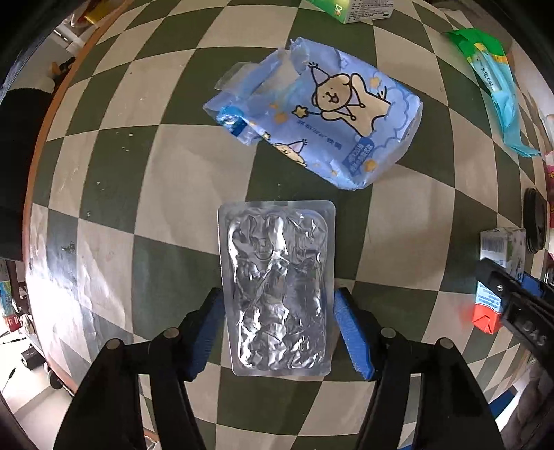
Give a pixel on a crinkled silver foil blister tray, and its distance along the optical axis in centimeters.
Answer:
(278, 287), 11.3 centimeters

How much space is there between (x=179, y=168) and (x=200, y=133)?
0.085ft

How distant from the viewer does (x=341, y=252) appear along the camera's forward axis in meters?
0.119

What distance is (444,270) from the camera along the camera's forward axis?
11.9 cm

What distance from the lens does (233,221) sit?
110 millimetres

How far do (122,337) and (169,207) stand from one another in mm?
117

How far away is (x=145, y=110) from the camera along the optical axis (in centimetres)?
11.6

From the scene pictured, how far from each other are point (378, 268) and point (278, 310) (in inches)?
2.56

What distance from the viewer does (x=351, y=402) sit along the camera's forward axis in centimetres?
12.3

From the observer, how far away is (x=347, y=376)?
0.399 ft

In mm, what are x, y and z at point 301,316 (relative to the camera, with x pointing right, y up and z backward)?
(13, -46, -113)

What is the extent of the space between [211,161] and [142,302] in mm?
105

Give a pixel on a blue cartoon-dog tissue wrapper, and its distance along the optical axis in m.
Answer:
(321, 117), 0.093 m

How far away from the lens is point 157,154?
0.384 ft

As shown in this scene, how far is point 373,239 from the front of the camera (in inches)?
4.65

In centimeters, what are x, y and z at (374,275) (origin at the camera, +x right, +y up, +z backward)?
(5.8, -2.4, -11.9)
